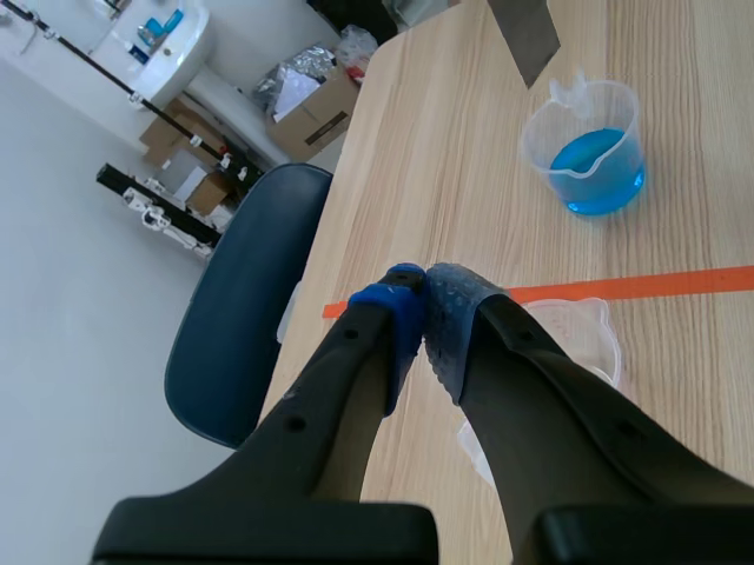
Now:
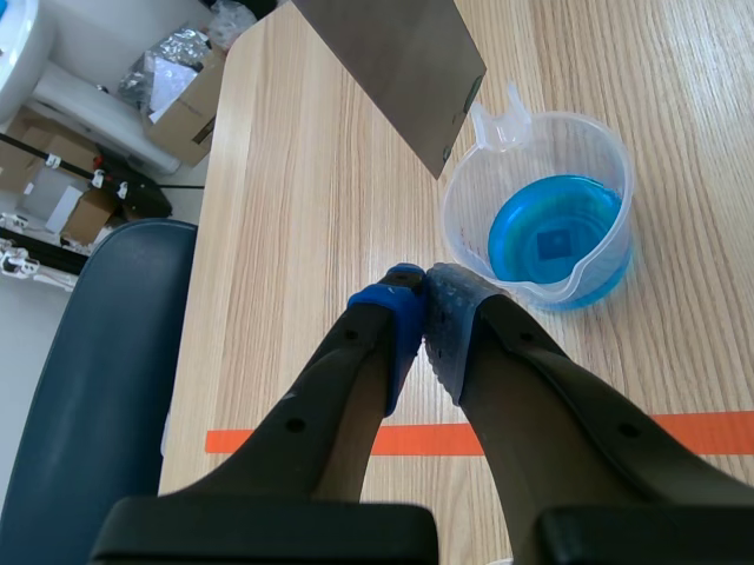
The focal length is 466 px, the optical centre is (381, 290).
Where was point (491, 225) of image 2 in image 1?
[554, 159]
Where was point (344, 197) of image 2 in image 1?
[452, 153]
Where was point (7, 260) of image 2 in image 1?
[148, 214]
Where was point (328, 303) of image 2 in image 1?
[429, 222]
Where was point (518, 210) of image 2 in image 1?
[574, 151]
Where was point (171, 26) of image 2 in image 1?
[305, 44]
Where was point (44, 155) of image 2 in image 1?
[189, 135]
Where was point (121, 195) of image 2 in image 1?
[241, 178]
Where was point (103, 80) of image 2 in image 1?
[240, 83]
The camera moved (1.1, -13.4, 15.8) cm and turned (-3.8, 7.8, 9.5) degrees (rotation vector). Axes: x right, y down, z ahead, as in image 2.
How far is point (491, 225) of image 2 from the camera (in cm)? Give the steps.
Same point in image 1: (554, 159)
Lens distortion: small
With the camera's turn undone = (554, 159) rotated by (3.8, -7.8, -9.5) degrees = (462, 109)
Parallax in y = 109 − 225 = -116 px
Pixels from centre = 109 − 290 = -181 px
Depth = (focal length × move down − pixels from centre × move ahead) ÷ parallax = (466 × (-13.4) − (-181) × 15.8) ÷ (-116) = (-6244.4 − (-2859.8)) ÷ (-116) = -3384.6 ÷ (-116) = 29.2 cm
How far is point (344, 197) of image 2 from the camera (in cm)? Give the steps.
Same point in image 1: (452, 153)
Lens distortion: small
With the camera's turn undone = (452, 153) rotated by (3.8, -7.8, -9.5) degrees = (363, 115)
Parallax in y = 115 − 197 = -82 px
Pixels from centre = 115 − 290 = -175 px
Depth = (focal length × move down − pixels from centre × move ahead) ÷ parallax = (466 × (-13.4) − (-175) × 15.8) ÷ (-82) = (-6244.4 − (-2765)) ÷ (-82) = -3479.4 ÷ (-82) = 42.4 cm
